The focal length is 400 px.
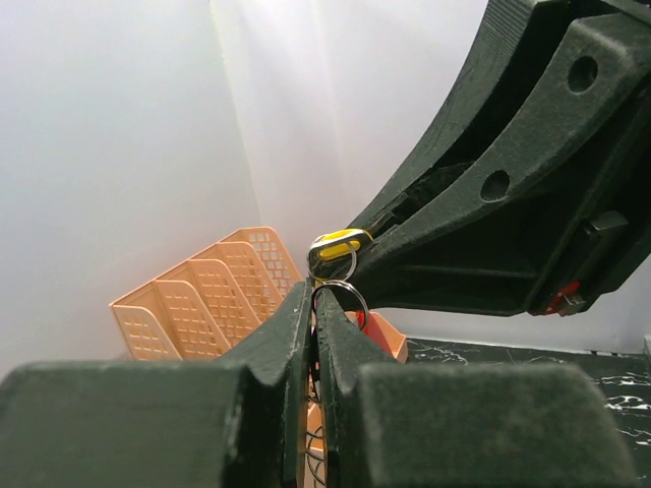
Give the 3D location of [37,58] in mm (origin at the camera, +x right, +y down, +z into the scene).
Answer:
(-388, -260, 544)

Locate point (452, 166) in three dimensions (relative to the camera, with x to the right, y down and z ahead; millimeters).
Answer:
(45, -27, 132)

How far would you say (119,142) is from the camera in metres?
0.65

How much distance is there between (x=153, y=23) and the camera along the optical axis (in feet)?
2.27

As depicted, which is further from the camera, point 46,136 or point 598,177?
point 46,136

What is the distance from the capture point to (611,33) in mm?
84

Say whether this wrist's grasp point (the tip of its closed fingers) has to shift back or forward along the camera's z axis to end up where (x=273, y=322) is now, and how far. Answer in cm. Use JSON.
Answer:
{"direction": "back", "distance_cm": 4.5}

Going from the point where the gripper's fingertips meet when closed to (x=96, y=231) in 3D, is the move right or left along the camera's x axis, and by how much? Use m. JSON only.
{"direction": "left", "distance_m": 0.344}

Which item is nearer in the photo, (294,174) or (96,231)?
(96,231)

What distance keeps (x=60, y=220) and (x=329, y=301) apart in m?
0.59

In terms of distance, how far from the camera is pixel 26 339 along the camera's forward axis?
53.1 centimetres

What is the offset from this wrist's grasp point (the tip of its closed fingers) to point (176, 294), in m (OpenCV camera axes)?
(-0.218, 0.055, 0.469)

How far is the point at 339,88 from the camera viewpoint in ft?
2.42

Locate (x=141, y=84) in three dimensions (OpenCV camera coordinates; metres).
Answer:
(-0.302, -0.278, 0.677)

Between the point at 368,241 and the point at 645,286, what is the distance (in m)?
0.72

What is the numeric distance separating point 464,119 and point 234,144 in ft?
2.62

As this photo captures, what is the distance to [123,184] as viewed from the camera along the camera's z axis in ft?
2.14

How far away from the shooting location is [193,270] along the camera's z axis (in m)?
0.70

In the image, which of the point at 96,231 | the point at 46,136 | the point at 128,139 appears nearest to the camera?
the point at 46,136

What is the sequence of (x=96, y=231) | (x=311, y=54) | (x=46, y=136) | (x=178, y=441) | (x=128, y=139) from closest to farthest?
(x=178, y=441) < (x=46, y=136) < (x=96, y=231) < (x=128, y=139) < (x=311, y=54)

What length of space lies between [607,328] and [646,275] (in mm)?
116

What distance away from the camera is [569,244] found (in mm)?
122

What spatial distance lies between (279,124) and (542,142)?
77.4 cm

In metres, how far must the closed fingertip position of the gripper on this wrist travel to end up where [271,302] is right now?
0.64

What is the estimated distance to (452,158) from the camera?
131 millimetres

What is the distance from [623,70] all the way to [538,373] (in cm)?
8.0

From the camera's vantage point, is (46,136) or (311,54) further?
(311,54)
